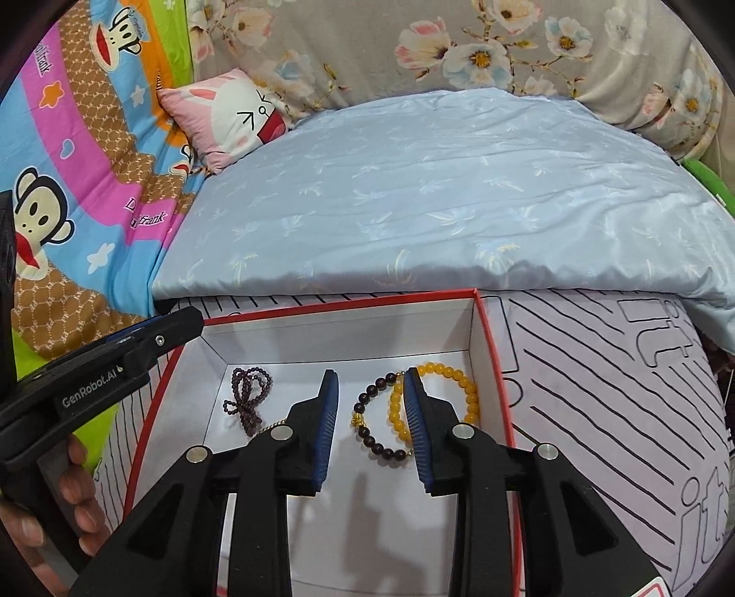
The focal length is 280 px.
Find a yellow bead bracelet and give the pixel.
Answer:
(459, 394)

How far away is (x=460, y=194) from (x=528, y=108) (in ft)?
1.958

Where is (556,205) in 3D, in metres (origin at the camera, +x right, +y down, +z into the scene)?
(0.212, -0.117, 0.257)

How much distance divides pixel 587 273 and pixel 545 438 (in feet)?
0.494

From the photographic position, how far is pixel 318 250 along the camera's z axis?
0.278 metres

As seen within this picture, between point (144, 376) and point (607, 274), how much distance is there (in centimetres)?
33.9

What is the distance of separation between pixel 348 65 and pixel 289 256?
0.812 meters

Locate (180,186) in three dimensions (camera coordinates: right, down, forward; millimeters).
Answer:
(-410, -267, 478)

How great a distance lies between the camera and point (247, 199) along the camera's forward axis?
1.390ft

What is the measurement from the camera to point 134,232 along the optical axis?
38.3 cm

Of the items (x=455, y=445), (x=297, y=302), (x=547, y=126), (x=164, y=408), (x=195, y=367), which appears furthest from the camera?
(x=547, y=126)

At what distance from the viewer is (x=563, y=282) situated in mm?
209

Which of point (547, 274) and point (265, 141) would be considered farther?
point (265, 141)

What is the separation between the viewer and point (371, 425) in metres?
0.187

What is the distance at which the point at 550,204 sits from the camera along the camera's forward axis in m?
0.259

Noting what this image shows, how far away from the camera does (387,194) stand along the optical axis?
1.089 ft

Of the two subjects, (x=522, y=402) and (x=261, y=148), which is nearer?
(x=522, y=402)

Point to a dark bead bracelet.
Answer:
[375,420]

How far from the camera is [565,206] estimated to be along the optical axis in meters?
0.254
